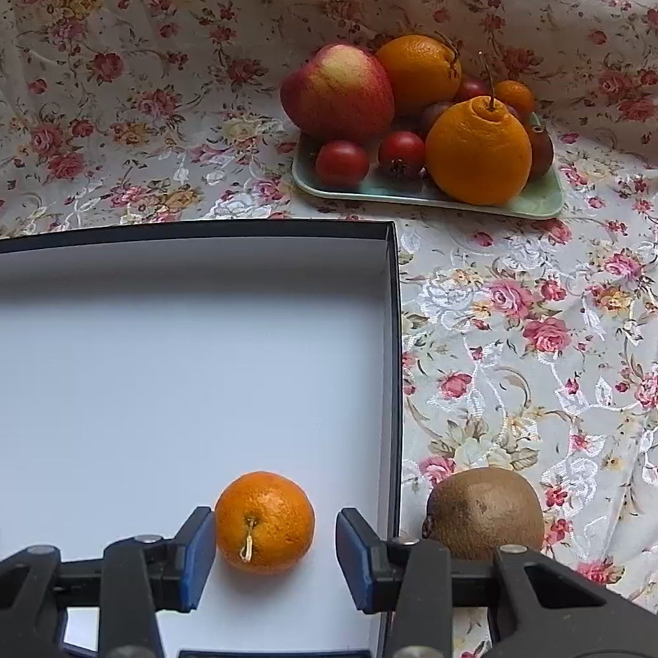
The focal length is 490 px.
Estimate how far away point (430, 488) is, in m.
0.21
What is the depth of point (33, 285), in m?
0.28
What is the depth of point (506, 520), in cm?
16.3
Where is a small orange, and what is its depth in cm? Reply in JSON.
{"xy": [265, 517], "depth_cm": 18.2}
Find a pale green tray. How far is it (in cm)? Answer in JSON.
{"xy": [540, 200], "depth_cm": 27.6}
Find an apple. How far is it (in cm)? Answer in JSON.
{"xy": [338, 96], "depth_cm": 25.6}
